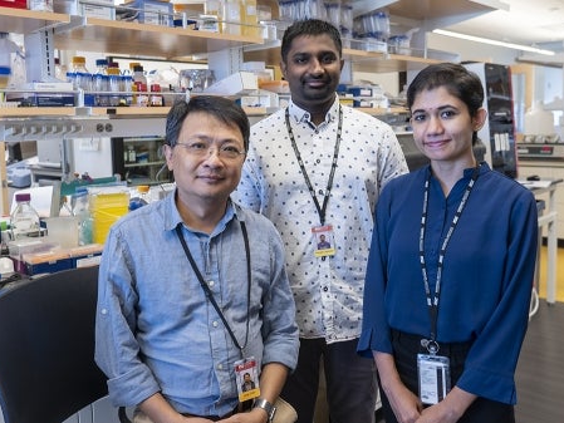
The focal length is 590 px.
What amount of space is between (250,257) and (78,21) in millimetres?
1072

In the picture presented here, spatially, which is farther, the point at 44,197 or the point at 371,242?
the point at 44,197

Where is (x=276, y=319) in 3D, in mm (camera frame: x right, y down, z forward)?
(-12, 265, 1446)

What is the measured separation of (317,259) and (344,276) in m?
0.10

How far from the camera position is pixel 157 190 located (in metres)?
2.36

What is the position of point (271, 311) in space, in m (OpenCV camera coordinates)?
(-0.02, 0.25, 1.44)

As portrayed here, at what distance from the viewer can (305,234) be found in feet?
5.44

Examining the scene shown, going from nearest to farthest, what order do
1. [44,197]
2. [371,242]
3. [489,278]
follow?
[489,278] → [371,242] → [44,197]

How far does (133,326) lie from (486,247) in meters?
0.80

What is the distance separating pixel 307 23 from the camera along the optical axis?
167cm

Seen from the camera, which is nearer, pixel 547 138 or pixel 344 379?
pixel 344 379

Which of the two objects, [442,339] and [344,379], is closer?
[442,339]

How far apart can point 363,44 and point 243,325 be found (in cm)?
204

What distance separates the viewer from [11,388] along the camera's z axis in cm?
115

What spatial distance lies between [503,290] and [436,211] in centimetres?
23

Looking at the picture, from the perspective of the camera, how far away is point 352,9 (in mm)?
3051

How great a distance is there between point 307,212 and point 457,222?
0.47m

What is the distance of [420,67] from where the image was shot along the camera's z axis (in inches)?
136

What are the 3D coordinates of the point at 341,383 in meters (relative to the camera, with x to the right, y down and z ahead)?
(0.17, 0.50, 1.72)

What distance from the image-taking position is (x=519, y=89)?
42.1 ft

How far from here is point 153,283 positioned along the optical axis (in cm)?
128

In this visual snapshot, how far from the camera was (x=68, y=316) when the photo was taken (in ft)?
4.52

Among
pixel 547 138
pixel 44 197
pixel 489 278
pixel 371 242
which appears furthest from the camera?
pixel 547 138
